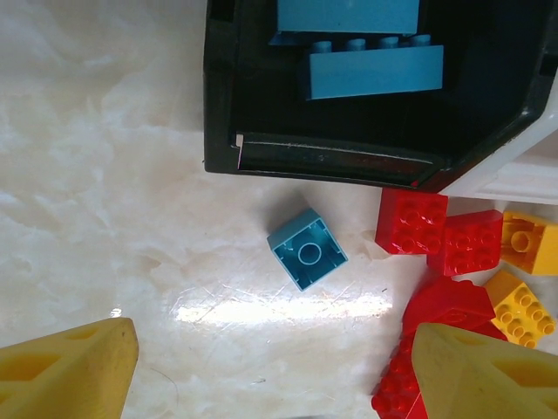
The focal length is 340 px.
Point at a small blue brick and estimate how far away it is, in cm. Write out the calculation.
Location: (299, 17)
Edges: (277, 22), (417, 22)
Size in the image = 417 - 277 = 140 px
Real size ≈ 6.2 cm
Distance = focal length × real size / size in the image = 340 × 6.2 / 140 = 15.1 cm
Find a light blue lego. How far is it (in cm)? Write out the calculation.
Location: (302, 244)
Edges: (288, 222), (324, 275)
Size in the image = √((324 - 288)² + (275 - 222)²) = 64 px
Real size ≈ 3.5 cm
Distance = focal length × real size / size in the image = 340 × 3.5 / 64 = 18.6 cm
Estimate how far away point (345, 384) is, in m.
0.241
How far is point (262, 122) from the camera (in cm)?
18.3
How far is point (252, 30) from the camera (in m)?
0.170
